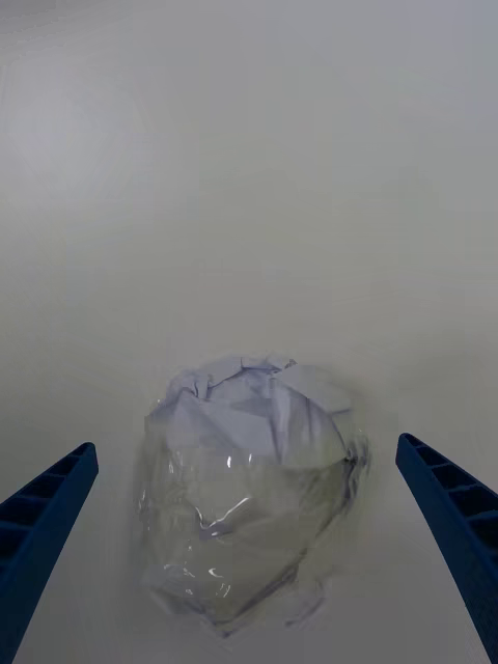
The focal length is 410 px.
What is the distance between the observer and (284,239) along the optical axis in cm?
18.5

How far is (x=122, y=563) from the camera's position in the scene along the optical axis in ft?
0.52

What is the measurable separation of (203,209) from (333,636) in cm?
18.3

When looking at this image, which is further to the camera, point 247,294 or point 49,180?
point 49,180

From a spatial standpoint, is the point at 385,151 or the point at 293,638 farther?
the point at 385,151

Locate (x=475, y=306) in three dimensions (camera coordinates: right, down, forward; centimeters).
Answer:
(9.6, -1.2, 16.8)

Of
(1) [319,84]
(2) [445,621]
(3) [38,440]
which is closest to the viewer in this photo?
(2) [445,621]

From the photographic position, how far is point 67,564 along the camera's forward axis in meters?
0.16

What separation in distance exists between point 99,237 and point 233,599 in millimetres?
164

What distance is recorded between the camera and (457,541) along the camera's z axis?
0.315 ft

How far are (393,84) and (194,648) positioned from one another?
26.2cm

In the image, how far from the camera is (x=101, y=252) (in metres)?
0.19

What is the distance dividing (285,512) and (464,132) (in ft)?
0.62

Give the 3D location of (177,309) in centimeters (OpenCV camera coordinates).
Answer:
(-3.0, -1.1, 18.3)

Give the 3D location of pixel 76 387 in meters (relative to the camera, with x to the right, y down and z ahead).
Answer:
(-0.074, 0.023, 0.180)

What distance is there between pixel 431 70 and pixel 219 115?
0.349 ft

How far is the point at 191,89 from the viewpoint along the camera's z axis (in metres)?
0.21

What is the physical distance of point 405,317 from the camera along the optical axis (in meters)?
0.17

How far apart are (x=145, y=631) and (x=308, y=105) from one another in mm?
242

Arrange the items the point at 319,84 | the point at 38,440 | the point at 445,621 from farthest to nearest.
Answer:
the point at 319,84
the point at 38,440
the point at 445,621

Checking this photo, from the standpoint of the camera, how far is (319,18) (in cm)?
21.4

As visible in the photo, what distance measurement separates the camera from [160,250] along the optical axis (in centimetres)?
19.1

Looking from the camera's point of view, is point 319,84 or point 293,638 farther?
point 319,84
